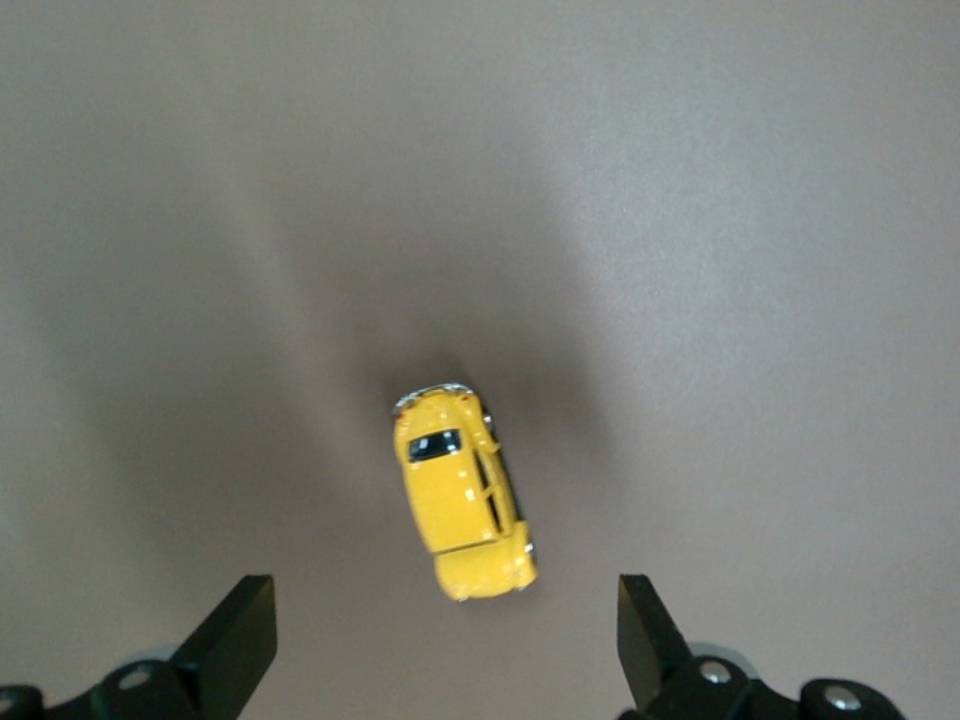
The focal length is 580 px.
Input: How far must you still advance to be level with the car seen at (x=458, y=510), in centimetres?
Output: Something like 9.7 cm.
